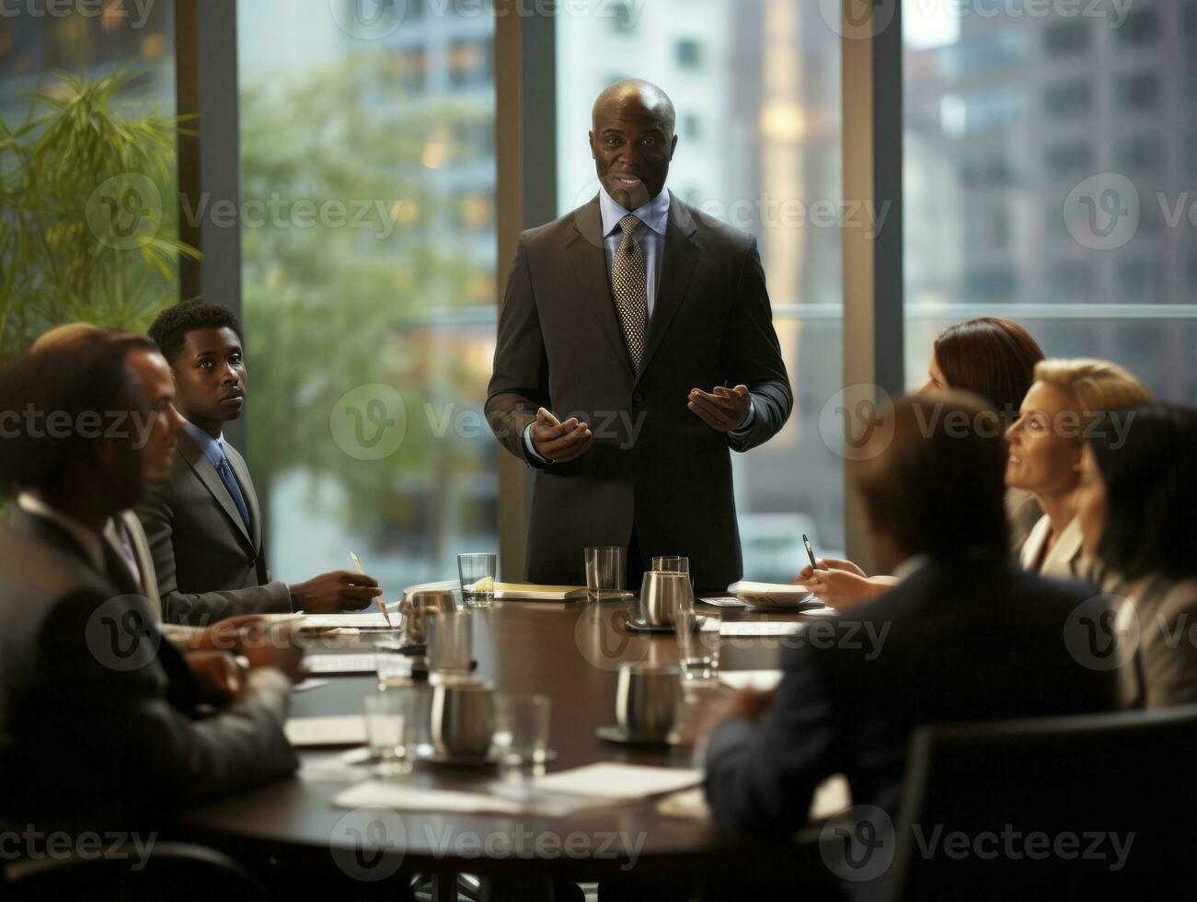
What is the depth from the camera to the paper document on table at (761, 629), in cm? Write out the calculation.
Opposite edges: (718, 629), (802, 629)
Actual size across the line of sight ~ 17.2 cm
Size in pixels = 802 - 718 = 84 px
Focal length ~ 1330 px
Distance from the camera = focal length * actual size / size in pixels = 1330 * 17.2 / 84 = 272.3 cm
